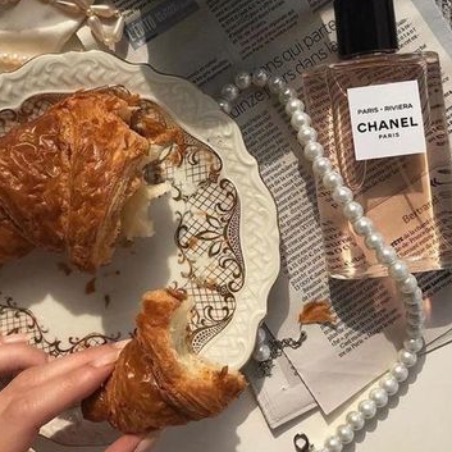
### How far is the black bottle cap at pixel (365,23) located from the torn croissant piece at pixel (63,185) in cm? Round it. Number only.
19

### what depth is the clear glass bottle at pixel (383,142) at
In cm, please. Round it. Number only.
63

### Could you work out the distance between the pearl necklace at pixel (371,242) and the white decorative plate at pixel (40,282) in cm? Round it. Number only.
19

